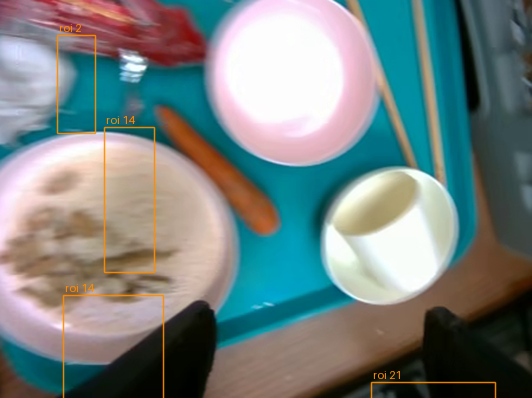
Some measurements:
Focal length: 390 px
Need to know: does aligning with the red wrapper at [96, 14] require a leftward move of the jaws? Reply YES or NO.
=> YES
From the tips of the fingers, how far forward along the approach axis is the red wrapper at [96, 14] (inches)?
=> ~7.9 inches
